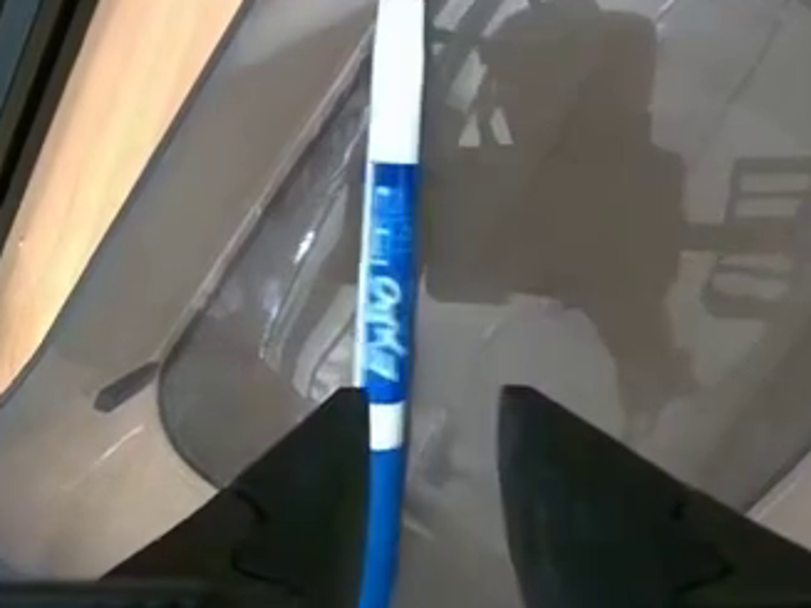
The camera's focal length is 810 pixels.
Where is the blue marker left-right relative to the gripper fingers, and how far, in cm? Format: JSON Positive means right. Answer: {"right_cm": -0.7}
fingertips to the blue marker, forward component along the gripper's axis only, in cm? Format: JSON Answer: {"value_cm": 5.4}
